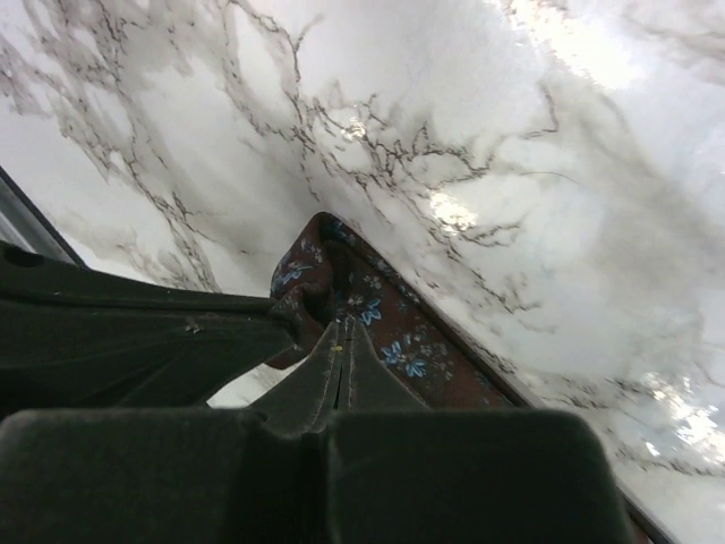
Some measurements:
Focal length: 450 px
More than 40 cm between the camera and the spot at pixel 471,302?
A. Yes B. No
B.
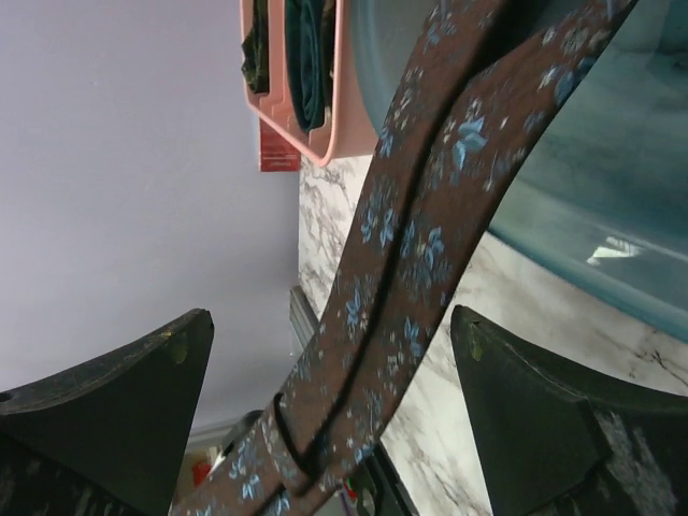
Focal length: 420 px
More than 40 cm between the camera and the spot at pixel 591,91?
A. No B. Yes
A.
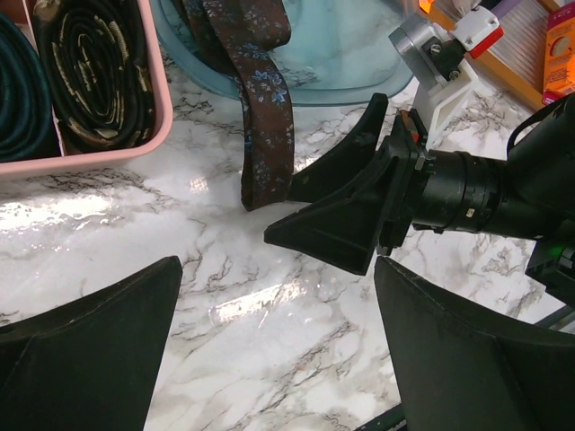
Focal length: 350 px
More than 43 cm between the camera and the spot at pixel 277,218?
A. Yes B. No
B.
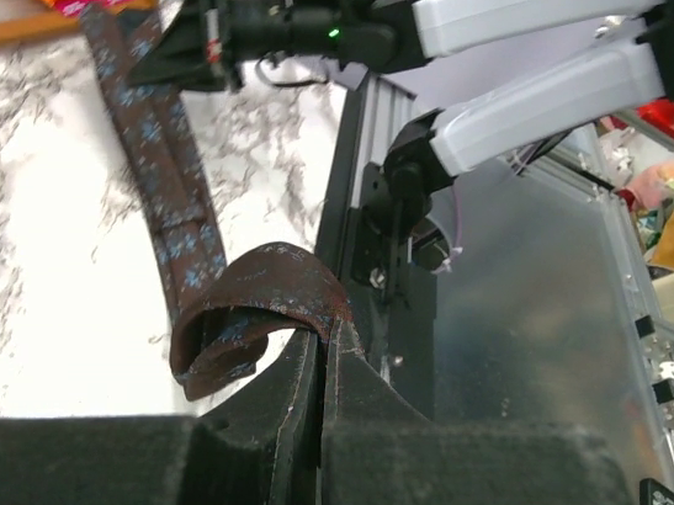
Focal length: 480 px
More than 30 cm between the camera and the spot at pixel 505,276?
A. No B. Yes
B.
